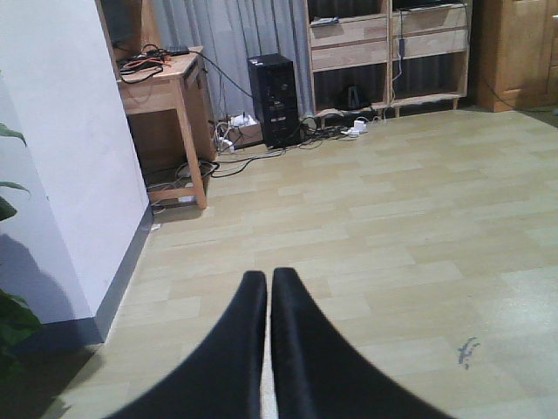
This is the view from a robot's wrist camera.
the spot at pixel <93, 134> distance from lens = 1.63 m.
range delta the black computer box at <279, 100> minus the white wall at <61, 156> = 1.58 m.
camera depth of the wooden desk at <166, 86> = 2.07 m.
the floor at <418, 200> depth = 2.10 m.
